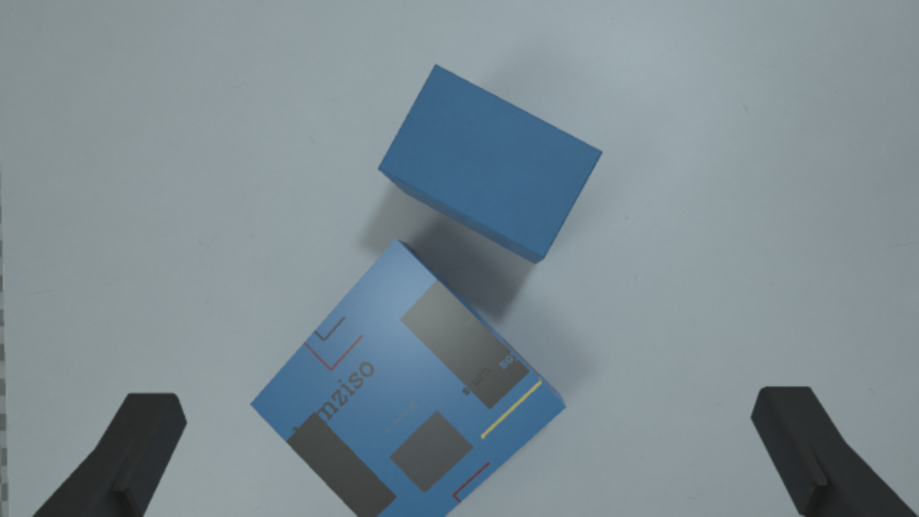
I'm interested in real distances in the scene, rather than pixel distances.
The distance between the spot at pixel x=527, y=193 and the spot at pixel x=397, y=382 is 111 mm.
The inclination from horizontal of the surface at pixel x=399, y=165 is 0 degrees.
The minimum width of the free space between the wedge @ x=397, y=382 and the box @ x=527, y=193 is 21 mm.
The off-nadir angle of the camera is 5 degrees.
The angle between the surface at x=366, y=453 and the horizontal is 16 degrees.
